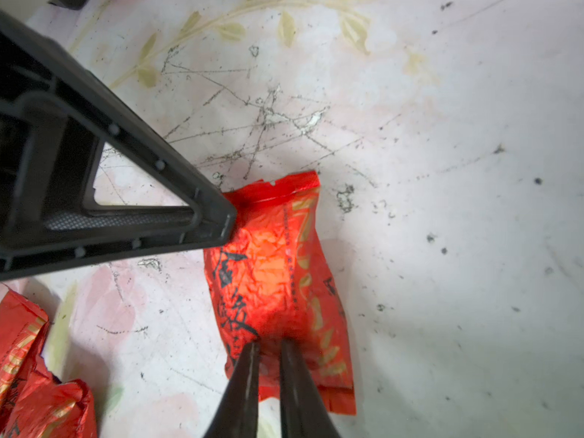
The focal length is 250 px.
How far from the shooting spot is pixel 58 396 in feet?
0.44

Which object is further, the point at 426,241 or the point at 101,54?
the point at 101,54

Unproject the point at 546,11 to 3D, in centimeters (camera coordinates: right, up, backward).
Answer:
(10.6, 8.2, -11.5)

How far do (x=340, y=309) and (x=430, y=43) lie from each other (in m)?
0.12

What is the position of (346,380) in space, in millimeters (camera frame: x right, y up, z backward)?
(20, -55, -96)

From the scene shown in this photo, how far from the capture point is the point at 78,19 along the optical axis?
0.24 metres

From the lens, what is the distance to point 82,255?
0.07m

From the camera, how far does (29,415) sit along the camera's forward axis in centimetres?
13.2

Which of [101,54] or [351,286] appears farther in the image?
[101,54]

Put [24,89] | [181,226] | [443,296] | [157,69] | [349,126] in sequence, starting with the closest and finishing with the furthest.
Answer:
[24,89]
[181,226]
[443,296]
[349,126]
[157,69]

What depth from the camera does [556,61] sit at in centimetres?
11.1

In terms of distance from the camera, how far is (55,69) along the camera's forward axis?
0.05m

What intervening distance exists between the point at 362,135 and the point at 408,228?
4.7 centimetres

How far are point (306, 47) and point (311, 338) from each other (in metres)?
0.15

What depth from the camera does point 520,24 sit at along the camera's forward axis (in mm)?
117

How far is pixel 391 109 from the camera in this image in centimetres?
12.7

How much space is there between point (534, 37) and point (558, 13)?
0.037 ft

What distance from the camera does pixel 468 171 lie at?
11.3cm

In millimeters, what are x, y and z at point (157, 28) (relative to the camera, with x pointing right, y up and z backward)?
(-113, 150, -195)

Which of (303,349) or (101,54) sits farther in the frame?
(101,54)

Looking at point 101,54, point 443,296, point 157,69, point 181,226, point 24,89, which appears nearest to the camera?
point 24,89

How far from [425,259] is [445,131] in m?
0.05

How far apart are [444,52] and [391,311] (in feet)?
0.38
